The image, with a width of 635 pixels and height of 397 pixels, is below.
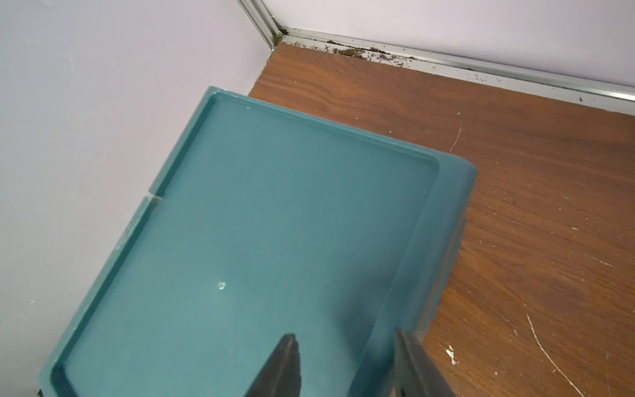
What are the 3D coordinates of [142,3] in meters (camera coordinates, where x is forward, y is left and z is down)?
(0.403, 0.259, -0.271)

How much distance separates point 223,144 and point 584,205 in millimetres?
360

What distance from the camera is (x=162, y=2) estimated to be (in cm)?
42.0

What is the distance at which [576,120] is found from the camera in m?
0.299

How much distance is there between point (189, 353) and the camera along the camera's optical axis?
13.3cm

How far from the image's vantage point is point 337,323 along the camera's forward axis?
0.108 meters

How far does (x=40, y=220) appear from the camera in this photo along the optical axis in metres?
0.406

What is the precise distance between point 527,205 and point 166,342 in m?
0.356

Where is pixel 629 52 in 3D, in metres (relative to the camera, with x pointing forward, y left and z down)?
(0.237, -0.300, -0.131)

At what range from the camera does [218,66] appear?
20.54 inches

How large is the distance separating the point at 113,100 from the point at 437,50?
0.492 meters

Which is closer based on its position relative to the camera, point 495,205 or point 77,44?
point 495,205

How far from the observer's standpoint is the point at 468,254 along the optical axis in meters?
0.295

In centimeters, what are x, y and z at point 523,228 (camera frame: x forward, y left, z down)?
(28.2, -22.9, 3.1)

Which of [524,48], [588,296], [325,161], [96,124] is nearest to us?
[325,161]

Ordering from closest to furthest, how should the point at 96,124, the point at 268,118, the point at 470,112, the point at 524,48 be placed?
the point at 268,118 < the point at 524,48 < the point at 470,112 < the point at 96,124

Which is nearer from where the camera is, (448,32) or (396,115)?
(448,32)

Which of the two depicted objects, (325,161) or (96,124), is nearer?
(325,161)

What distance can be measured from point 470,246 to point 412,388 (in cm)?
27.7

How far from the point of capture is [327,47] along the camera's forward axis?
51.0cm

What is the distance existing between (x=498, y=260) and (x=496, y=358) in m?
0.091

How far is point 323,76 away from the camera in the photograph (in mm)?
492

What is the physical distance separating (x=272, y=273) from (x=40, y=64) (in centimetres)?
44.3
